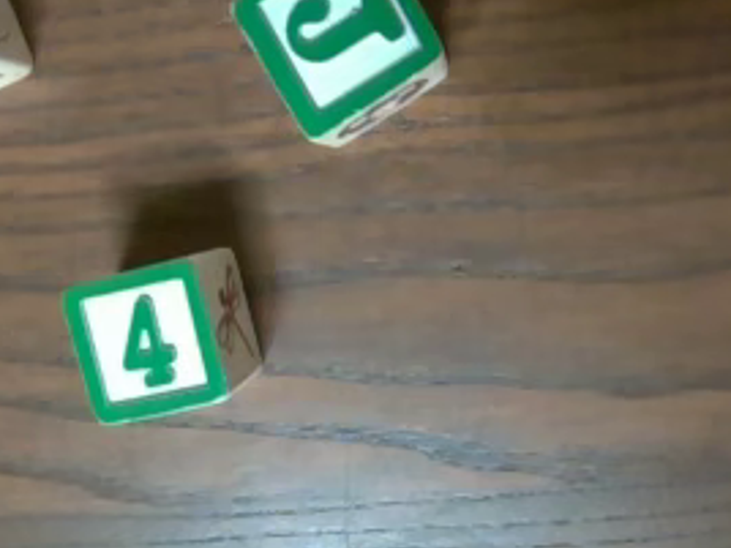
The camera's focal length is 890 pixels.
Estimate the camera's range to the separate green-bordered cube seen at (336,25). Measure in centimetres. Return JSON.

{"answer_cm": 16.2}

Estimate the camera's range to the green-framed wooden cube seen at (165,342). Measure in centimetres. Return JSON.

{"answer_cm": 18.0}

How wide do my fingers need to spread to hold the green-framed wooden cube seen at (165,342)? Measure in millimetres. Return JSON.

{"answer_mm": 38}

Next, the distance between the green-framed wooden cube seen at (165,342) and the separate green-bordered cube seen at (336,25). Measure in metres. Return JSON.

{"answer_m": 0.069}

